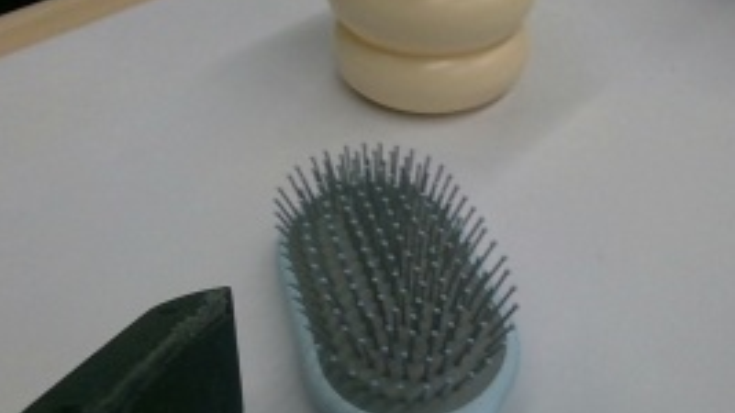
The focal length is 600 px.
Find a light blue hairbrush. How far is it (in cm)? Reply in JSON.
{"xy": [392, 268], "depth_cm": 20.3}
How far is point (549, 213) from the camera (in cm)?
26.5
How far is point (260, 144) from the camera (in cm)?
28.9
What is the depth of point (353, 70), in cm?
29.6
